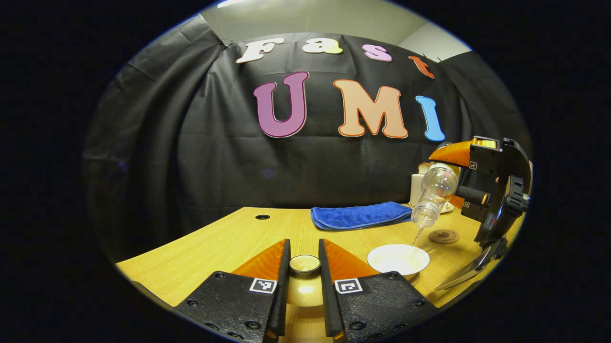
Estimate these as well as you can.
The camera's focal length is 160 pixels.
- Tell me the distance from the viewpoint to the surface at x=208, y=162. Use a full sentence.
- The distance between the lens and the surface at x=208, y=162 is 60.6 centimeters.
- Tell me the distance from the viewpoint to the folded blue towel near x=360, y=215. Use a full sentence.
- From the lens, the folded blue towel near x=360, y=215 is about 44.7 centimeters away.
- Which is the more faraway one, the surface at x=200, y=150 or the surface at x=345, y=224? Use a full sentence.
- For the surface at x=200, y=150 versus the surface at x=345, y=224, the deeper object is the surface at x=200, y=150.
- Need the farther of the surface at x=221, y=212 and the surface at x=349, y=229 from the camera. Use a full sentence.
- From the camera's viewpoint, the farther of the surface at x=221, y=212 and the surface at x=349, y=229 is the surface at x=221, y=212.
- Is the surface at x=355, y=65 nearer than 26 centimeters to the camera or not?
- no
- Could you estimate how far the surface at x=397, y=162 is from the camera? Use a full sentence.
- The surface at x=397, y=162 lies at roughly 58.7 centimeters from the camera.
